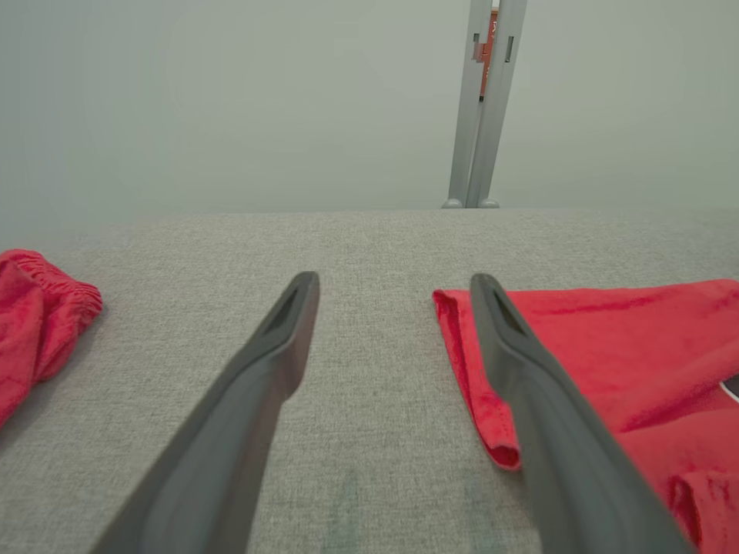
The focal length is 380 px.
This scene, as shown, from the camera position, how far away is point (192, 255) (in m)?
0.29

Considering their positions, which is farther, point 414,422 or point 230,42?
point 230,42

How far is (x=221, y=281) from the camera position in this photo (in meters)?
0.26

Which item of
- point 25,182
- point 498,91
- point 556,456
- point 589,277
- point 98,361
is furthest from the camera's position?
point 25,182

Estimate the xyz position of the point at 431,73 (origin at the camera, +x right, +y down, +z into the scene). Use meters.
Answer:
(0.093, -0.305, 0.546)

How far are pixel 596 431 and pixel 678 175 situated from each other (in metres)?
0.82

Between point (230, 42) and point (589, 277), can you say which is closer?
point (589, 277)

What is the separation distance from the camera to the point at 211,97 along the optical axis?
0.56m

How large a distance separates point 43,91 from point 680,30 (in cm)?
95.5

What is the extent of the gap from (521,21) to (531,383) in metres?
0.61

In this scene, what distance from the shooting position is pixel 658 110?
58.3cm

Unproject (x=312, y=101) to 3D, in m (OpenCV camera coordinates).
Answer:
(-0.086, -0.268, 0.566)

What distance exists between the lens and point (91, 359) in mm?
208

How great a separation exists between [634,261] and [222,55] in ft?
1.87

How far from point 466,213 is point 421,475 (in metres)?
0.26

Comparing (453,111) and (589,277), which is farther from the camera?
(453,111)

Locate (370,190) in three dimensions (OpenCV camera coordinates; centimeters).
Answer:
(0.3, -15.3, 65.5)

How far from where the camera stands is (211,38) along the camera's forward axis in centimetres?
51.3

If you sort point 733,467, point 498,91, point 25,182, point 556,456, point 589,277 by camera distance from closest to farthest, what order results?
point 556,456, point 733,467, point 589,277, point 498,91, point 25,182

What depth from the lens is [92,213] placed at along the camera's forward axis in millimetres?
665

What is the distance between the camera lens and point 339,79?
0.55 metres

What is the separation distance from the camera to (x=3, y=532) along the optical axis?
0.465 feet

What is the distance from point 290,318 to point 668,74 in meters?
0.75
